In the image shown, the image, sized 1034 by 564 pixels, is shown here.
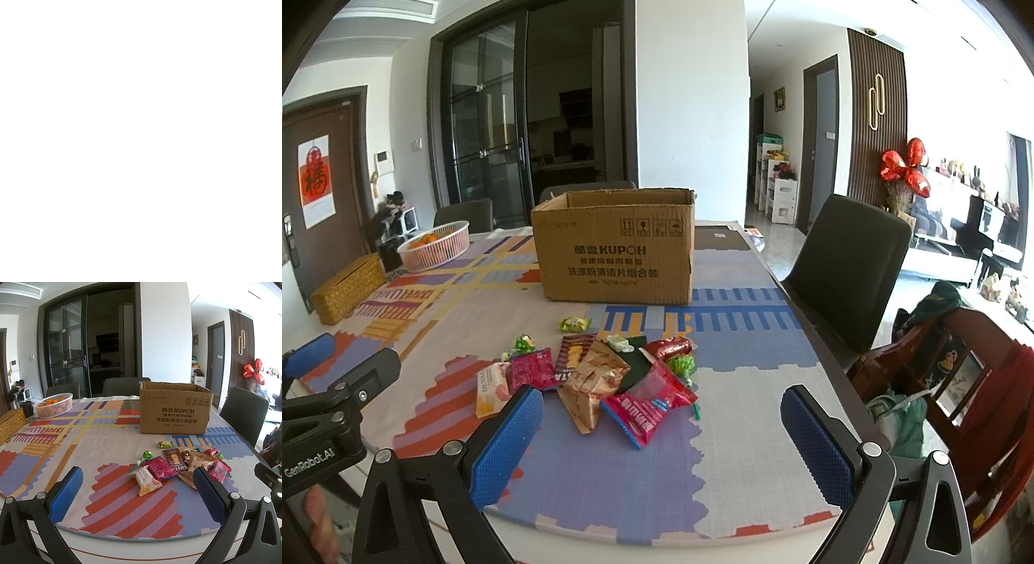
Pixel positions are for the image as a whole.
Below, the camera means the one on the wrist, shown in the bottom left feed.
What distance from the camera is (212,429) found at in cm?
47.3

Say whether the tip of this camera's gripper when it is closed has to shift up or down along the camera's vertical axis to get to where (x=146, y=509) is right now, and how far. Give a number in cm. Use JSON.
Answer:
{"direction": "down", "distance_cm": 11.7}

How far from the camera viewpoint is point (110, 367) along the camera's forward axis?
327.8 centimetres

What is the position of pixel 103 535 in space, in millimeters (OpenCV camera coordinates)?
(-61, 183, 155)

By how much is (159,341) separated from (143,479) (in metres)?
1.518

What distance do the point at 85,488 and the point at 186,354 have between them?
1.620 m

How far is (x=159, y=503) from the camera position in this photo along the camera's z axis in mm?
220

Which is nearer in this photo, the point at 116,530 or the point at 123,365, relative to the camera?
the point at 116,530

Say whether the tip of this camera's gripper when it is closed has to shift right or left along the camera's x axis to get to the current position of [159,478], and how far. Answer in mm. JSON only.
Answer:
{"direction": "right", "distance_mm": 42}

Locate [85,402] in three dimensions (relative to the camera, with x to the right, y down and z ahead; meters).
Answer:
(-0.347, -0.131, 0.785)

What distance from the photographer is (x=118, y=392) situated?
0.960 metres

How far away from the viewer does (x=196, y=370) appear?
3495 mm

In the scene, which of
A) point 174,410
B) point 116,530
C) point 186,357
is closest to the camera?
point 116,530

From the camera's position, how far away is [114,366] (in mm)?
3336

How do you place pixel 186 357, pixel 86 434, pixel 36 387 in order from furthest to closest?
pixel 36 387 > pixel 186 357 > pixel 86 434

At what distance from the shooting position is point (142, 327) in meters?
1.240

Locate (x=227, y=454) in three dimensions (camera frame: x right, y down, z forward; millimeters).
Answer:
(265, 91, 335)

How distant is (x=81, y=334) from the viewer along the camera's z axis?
1357mm

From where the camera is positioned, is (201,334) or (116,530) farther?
(201,334)

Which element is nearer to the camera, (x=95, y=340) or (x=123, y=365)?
(x=123, y=365)

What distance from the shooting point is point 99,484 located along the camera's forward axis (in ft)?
0.848

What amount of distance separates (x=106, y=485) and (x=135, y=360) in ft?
4.976

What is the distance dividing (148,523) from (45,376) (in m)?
2.221

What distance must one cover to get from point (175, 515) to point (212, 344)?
3.950 metres

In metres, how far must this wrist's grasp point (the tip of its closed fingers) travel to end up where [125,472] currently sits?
0.184

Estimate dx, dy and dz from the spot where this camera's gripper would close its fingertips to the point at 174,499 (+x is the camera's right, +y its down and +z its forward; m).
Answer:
(0.069, 0.107, 0.097)

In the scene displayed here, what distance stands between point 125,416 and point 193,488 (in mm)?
410
